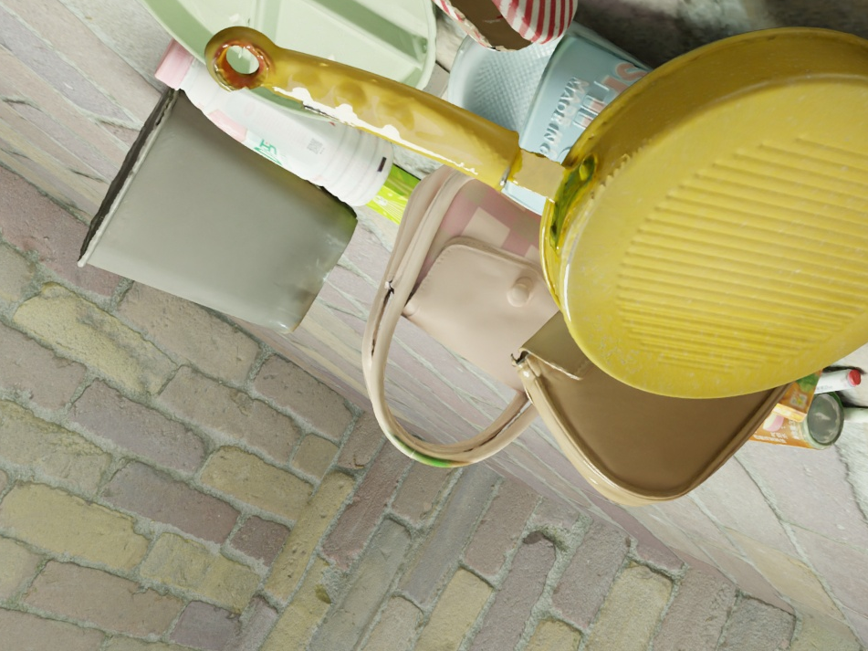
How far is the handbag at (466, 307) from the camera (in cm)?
67.9
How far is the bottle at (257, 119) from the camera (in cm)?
69.7
